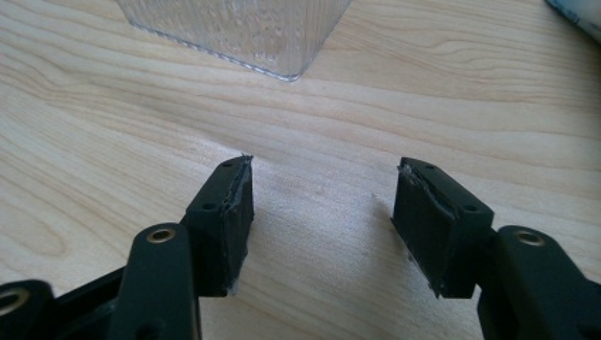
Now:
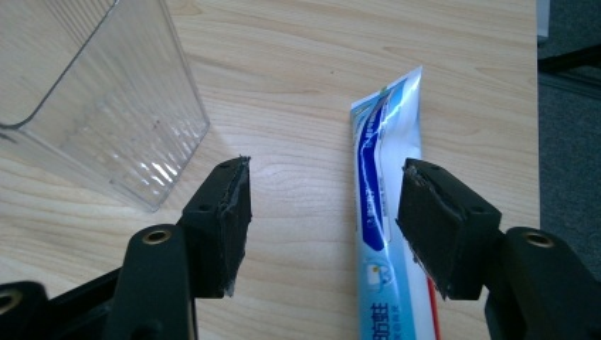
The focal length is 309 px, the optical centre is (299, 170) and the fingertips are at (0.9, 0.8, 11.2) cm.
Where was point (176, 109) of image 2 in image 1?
out of view
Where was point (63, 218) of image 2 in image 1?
[162, 80]
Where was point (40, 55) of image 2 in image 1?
out of view
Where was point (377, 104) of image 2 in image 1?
out of view
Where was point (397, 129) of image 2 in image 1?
out of view
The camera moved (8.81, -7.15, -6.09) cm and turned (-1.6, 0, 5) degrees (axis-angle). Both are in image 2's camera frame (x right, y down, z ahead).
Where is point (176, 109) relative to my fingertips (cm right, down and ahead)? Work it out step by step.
Same point in image 1: out of view, so can't triangulate
Depth by eye ≈ 18.1 cm
Right of the camera = (x − centre x) × depth ÷ focal length = (176 − 299) × 18.1 ÷ 309 = -7.2 cm
Down from the camera = (y − centre y) × depth ÷ focal length = (109 − 170) × 18.1 ÷ 309 = -3.6 cm
From the fingertips = (right, down, depth) − fingertips = (-7.2, -3.6, 18.1) − (0.9, 0.8, 11.2) = (-8.1, -4.4, 6.9) cm
Between the fingers? no
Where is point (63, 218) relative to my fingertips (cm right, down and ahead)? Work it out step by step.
Same point in image 1: (162, 80)
Lens distortion: small
Corrected for the turn = (162, 80) rotated by (1.6, 0, -5) degrees = (153, 83)
Parallax in y = 83 − 218 = -135 px
Pixels from centre = 83 − 170 = -87 px
Depth = (focal length × move down − pixels from centre × move ahead) ÷ parallax = (309 × (-7.15) − (-87) × (-6.09)) ÷ (-135) = (-2209.35 − 529.83) ÷ (-135) = -2739.18 ÷ (-135) = 20.3 cm
Right of the camera ≈ -15.7 cm
Down from the camera ≈ 3.2 cm
From the fingertips = (right, down, depth) − fingertips = (-15.7, 3.2, 20.3) − (0.9, 0.8, 11.2) = (-16.6, 2.4, 9.1) cm
Between the fingers? no
